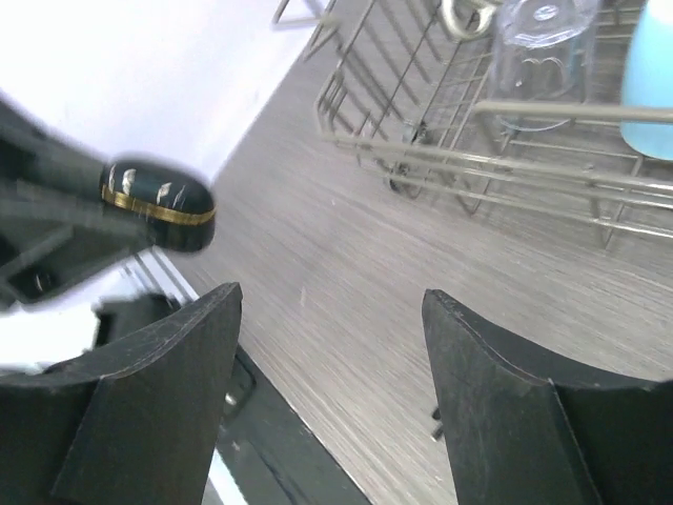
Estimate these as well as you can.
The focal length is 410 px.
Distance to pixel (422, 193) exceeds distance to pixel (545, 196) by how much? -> The distance from the camera to pixel (422, 193) exceeds that to pixel (545, 196) by 3.0 inches.
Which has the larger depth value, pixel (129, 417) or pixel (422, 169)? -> Of the pair pixel (129, 417) and pixel (422, 169), the one farther out is pixel (422, 169).
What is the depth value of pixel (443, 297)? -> From the lens, pixel (443, 297) is about 5.2 inches away.
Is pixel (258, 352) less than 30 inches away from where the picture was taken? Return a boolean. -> true
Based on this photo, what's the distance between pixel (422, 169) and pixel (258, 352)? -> The straight-line distance between pixel (422, 169) and pixel (258, 352) is 11.3 inches.
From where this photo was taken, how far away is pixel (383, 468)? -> The z-distance from the camera to pixel (383, 468) is 14.3 inches.
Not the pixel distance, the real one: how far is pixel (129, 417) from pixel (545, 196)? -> As the crow flies, pixel (129, 417) to pixel (545, 196) is 15.3 inches.
